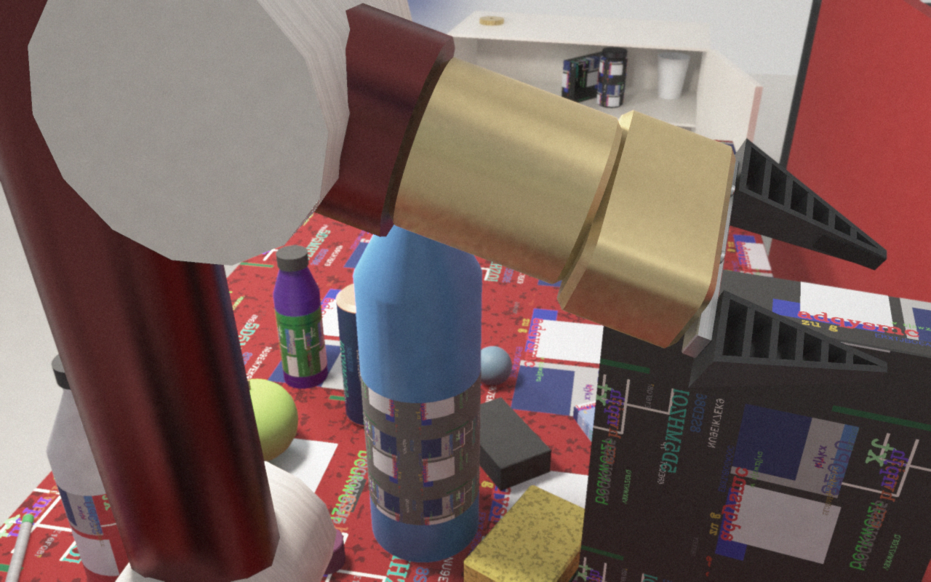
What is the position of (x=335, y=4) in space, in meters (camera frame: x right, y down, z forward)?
(-0.045, -0.100, 0.284)

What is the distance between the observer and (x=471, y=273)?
1.766 ft

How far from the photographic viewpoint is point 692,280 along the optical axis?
0.911 ft

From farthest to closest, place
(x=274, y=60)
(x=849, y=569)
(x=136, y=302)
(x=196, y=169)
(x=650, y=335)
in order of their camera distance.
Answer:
(x=849, y=569) > (x=136, y=302) > (x=650, y=335) > (x=196, y=169) > (x=274, y=60)

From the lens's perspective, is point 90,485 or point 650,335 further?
point 90,485

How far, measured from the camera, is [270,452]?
705mm

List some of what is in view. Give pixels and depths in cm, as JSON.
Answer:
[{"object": "bottle", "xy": [420, 392], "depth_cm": 55.1}, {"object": "box", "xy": [510, 447], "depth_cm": 71.1}]

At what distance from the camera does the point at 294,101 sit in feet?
0.838

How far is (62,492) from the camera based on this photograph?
1.729 ft

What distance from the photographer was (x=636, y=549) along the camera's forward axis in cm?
49.3

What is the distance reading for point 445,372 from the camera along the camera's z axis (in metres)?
0.548

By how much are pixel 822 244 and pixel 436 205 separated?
160 millimetres

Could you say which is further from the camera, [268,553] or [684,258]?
[268,553]

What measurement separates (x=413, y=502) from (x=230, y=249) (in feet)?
1.181

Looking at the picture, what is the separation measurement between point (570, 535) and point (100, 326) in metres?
0.398

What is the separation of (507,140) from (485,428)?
484 mm

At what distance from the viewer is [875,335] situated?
389 millimetres

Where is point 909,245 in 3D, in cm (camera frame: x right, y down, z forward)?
(47.7, -4.9, 87.3)
